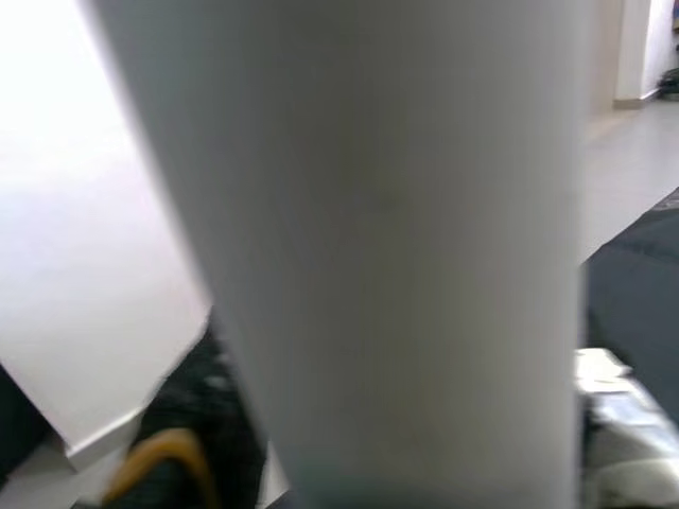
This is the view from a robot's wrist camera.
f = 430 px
Question: For the log: distance between the surface at column 412, row 285 and the surface at column 481, row 129, in inches? Tell me briefly.
Answer: Roughly 1.0 inches.

Question: How far back from the lens is the surface at column 504, row 29, in inches? Answer in a sentence.
Answer: The surface at column 504, row 29 sits about 2.4 inches away.

Question: Tell me the distance between the surface at column 504, row 29 and the surface at column 291, row 261. Measure in inches. Tell me briefly.
Answer: Around 1.8 inches.

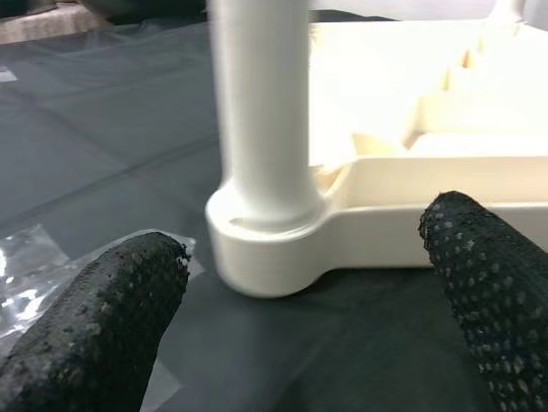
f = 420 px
Question: For the log: distance between the surface at column 241, row 373 and the surface at column 472, row 201, in inches? Tell me briefly.
Answer: Roughly 4.1 inches.

Question: How far back from the lens is the surface at column 472, row 201, in inches? Answer in a sentence.
Answer: The surface at column 472, row 201 sits about 3.6 inches away.

Question: Tell me the distance between the surface at column 335, row 199 and the surface at column 428, row 343. Measure in inches. Tell me briefly.
Answer: Around 2.7 inches.

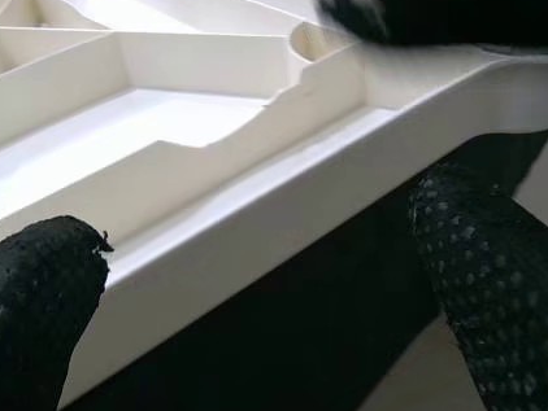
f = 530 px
Question: For the log: distance between the surface at column 170, row 101 and the surface at column 453, row 103, in inches? Tell me briefly.
Answer: Roughly 4.9 inches.

Question: How far back from the lens is the surface at column 170, row 101, in inches? Answer in a sentence.
Answer: The surface at column 170, row 101 sits about 9.6 inches away.

Question: Tell me the distance between the surface at column 533, row 226 and the surface at column 68, row 298. Measure in inches. Tell me briefly.
Answer: Around 2.8 inches.

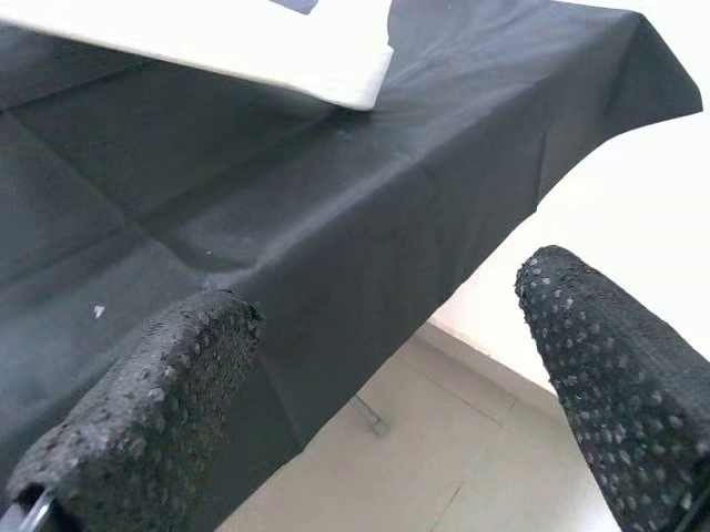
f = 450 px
Question: For the log: distance between the surface at column 165, row 259 and the surface at column 156, row 356, in inches? Tell me briefly.
Answer: Roughly 3.5 inches.

Question: How far back from the lens is the surface at column 296, row 263, in inches? Answer in a sentence.
Answer: The surface at column 296, row 263 sits about 6.0 inches away.

Question: Tell me the distance between the surface at column 32, row 355 and the surface at column 240, row 264. Measure in inches. Tell me briefly.
Answer: Around 2.4 inches.

